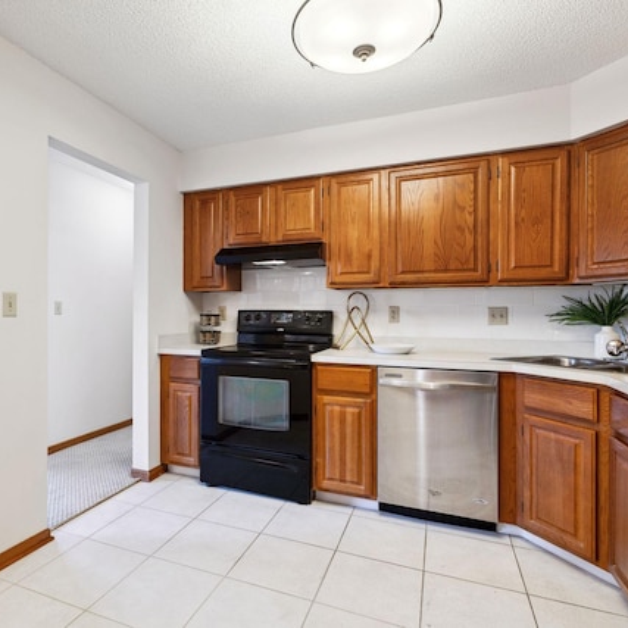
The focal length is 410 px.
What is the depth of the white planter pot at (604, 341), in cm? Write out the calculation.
Edges: (606, 325), (606, 358)
Physical size: about 17.6 cm
Size in the image = 358 - 325 = 33 px
Depth = focal length * physical size / size in the image = 410 * 17.6 / 33 = 218.7 cm
